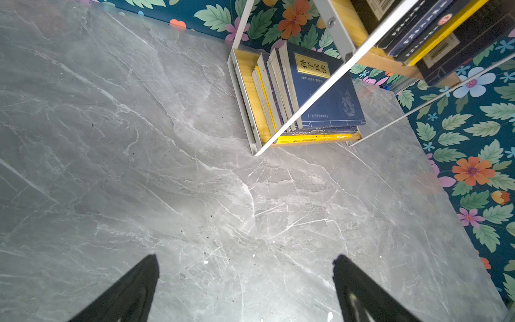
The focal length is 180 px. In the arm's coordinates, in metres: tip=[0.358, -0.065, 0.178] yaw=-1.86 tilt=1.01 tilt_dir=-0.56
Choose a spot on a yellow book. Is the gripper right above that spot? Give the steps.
Yellow book: at (433, 43)
Spot straight below the gripper: (193, 267)
Error right in the picture ≈ 0.163 m
Error up in the picture ≈ 0.175 m
Picture right, in the arm's axes = (cos(yaw), sin(yaw)) = (cos(-1.86), sin(-1.86)) = (-0.285, -0.958)
Picture up, in the arm's axes = (-sin(yaw), cos(yaw)) = (0.958, -0.285)
Move = error right * picture right + error up * picture up = 0.163 * (-0.285, -0.958) + 0.175 * (0.958, -0.285) = (0.121, -0.206) m
Target = tip + move = (0.358, -0.065) + (0.121, -0.206) = (0.479, -0.271) m
Distance to move = sqrt(0.121^2 + (-0.206)^2) = 0.239 m
Lined up (within 0.02 m)? 0.239 >= 0.02, so no
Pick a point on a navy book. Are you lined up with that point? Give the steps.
Navy book: at (337, 109)
Spot straight below the gripper: (193, 267)
Error right in the picture ≈ 0.207 m
Error up in the picture ≈ 0.234 m
Picture right, in the arm's axes = (cos(yaw), sin(yaw)) = (cos(-1.86), sin(-1.86)) = (-0.285, -0.958)
Picture up, in the arm's axes = (-sin(yaw), cos(yaw)) = (0.958, -0.285)
Move = error right * picture right + error up * picture up = 0.207 * (-0.285, -0.958) + 0.234 * (0.958, -0.285) = (0.165, -0.265) m
Target = tip + move = (0.358, -0.065) + (0.165, -0.265) = (0.523, -0.330) m
Distance to move = sqrt(0.165^2 + (-0.265)^2) = 0.312 m
Lined up (within 0.02 m)? 0.312 >= 0.02, so no
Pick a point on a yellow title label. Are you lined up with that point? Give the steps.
Yellow title label: at (310, 66)
Spot straight below the gripper: (193, 267)
Error right in the picture ≈ 0.138 m
Error up in the picture ≈ 0.281 m
Picture right, in the arm's axes = (cos(yaw), sin(yaw)) = (cos(-1.86), sin(-1.86)) = (-0.285, -0.958)
Picture up, in the arm's axes = (-sin(yaw), cos(yaw)) = (0.958, -0.285)
Move = error right * picture right + error up * picture up = 0.138 * (-0.285, -0.958) + 0.281 * (0.958, -0.285) = (0.230, -0.212) m
Target = tip + move = (0.358, -0.065) + (0.230, -0.212) = (0.588, -0.277) m
Distance to move = sqrt(0.230^2 + (-0.212)^2) = 0.313 m
Lined up (within 0.02 m)? 0.313 >= 0.02, so no
